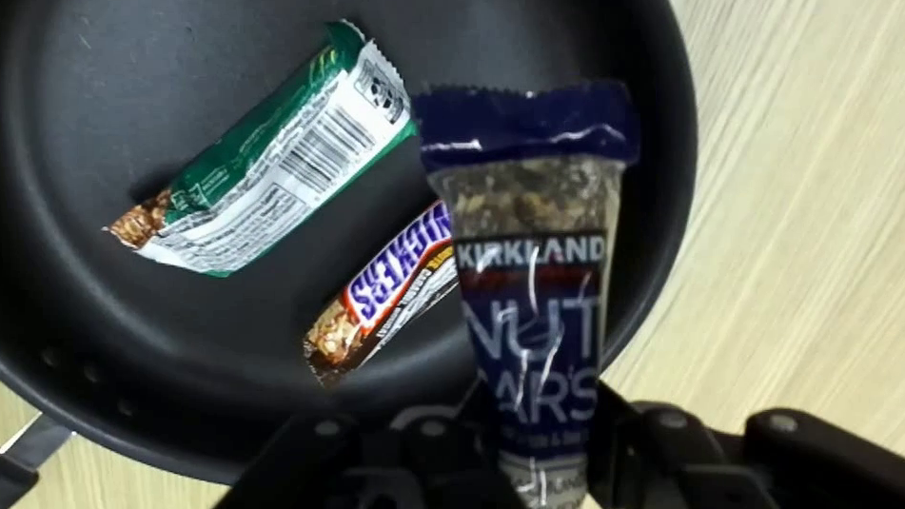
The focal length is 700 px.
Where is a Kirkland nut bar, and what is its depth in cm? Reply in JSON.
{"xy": [305, 142], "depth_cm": 25.3}
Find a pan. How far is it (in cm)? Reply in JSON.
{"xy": [48, 94], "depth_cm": 26.4}
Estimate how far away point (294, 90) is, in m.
0.253
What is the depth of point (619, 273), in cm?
29.2
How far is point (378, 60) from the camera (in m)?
0.256
